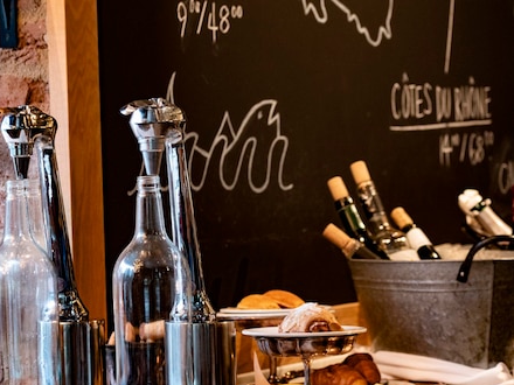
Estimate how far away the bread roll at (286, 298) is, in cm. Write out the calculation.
Endpoints: (263, 295), (304, 302)
True span ≈ 7.6 cm
Span in the image = sqrt((304 - 263)^2 + (302 - 295)^2) = 42 px
Focal length ≈ 1720 px
Distance from the camera = focal length * true span / span in the image = 1720 * 7.6 / 42 = 311.2 cm
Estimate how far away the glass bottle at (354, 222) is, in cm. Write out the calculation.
Endpoints: (329, 178), (376, 257)
True span ≈ 18.4 cm
Span in the image = sqrt((376 - 329)^2 + (257 - 178)^2) = 92 px
Distance from the camera = focal length * true span / span in the image = 1720 * 18.4 / 92 = 344.0 cm
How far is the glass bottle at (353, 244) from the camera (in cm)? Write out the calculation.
Endpoints: (326, 225), (379, 259)
True span ≈ 12.3 cm
Span in the image = sqrt((379 - 326)^2 + (259 - 225)^2) = 63 px
Distance from the camera = focal length * true span / span in the image = 1720 * 12.3 / 63 = 335.8 cm
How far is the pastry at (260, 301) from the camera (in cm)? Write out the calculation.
Endpoints: (236, 306), (280, 306)
True span ≈ 7.6 cm
Span in the image = 280 - 236 = 44 px
Distance from the camera = focal length * true span / span in the image = 1720 * 7.6 / 44 = 297.1 cm
